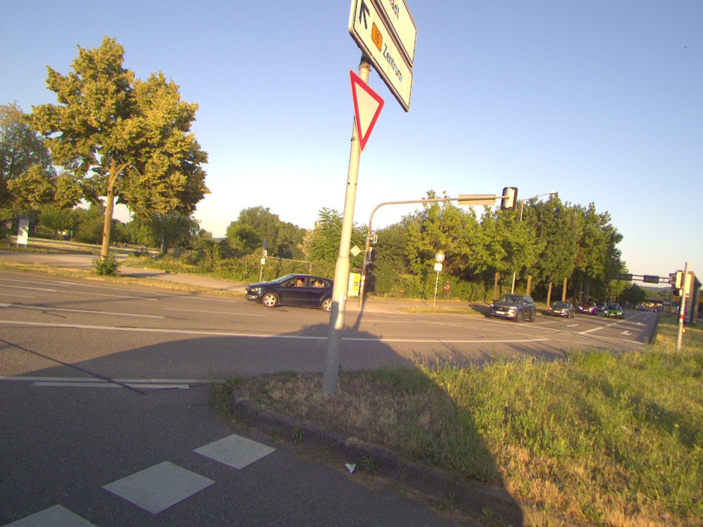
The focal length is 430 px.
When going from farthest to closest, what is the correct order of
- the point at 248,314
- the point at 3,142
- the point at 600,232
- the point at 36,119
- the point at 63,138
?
the point at 600,232
the point at 3,142
the point at 63,138
the point at 36,119
the point at 248,314

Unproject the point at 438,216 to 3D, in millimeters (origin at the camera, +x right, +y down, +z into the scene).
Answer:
(6422, -3353, 32087)

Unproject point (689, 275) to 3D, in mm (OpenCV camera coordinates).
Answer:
(13251, 438, 16824)

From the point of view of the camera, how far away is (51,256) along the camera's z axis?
28291mm

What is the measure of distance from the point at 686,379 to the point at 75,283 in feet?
66.5

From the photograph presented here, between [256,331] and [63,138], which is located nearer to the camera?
[256,331]

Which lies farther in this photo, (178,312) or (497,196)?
(497,196)

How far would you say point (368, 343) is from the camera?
10.4 metres

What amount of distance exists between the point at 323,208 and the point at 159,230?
25502 mm

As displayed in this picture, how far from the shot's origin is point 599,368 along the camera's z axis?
8338 mm

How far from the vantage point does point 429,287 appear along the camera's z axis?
34.8m

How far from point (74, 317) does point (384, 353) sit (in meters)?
6.49

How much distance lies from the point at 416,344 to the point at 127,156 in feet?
50.7

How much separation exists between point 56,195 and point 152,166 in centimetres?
486

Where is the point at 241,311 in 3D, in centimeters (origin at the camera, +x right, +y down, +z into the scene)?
(-369, 154, 1456)

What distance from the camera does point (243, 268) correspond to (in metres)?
31.6

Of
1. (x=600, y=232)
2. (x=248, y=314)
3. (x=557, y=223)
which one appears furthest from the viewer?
(x=600, y=232)

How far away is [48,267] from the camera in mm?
21914

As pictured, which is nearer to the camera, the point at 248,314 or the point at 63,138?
the point at 248,314

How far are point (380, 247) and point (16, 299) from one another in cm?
2466

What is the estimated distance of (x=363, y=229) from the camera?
3320 centimetres

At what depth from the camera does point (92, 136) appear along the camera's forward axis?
1832cm

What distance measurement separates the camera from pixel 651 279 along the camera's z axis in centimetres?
7368
